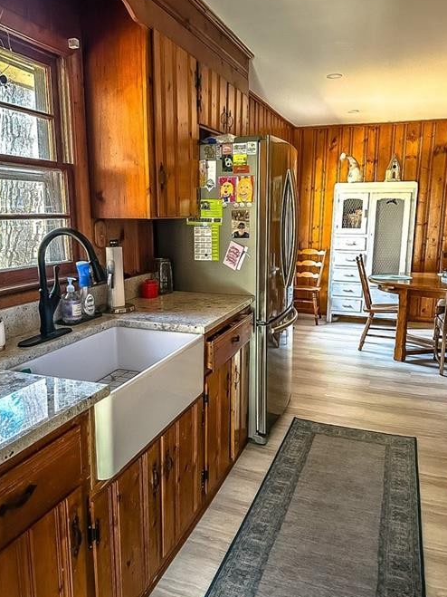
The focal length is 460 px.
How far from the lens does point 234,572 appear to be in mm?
1839

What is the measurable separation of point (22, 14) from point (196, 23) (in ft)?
3.45

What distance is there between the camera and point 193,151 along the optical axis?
8.45 ft

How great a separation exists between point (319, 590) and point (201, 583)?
45 cm

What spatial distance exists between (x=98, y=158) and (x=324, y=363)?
2955 millimetres

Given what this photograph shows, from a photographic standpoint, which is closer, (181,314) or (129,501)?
(129,501)

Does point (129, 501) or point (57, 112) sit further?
point (57, 112)

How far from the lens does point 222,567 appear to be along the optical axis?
186 cm

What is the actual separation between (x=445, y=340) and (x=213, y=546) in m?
3.01

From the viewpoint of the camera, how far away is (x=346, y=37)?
9.51ft

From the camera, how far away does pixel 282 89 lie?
4.19m

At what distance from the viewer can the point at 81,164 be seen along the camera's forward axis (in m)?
2.17

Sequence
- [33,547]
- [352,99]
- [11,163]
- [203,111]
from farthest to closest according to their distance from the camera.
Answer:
[352,99], [203,111], [11,163], [33,547]

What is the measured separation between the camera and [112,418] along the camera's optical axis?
130 centimetres

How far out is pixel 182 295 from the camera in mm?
2718

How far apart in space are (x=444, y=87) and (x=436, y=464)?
3.21 metres

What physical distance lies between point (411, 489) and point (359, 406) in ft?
3.43

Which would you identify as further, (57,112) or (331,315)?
(331,315)

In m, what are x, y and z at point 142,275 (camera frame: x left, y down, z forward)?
(0.47, -0.13, 2.71)

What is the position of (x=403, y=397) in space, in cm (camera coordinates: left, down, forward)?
(-140, 77, 365)

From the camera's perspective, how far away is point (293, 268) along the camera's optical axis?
321 cm

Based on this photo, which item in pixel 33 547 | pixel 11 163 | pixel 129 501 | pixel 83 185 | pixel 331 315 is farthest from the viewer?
pixel 331 315

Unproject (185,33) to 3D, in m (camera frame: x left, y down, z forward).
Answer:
(0.20, -1.38, 2.44)
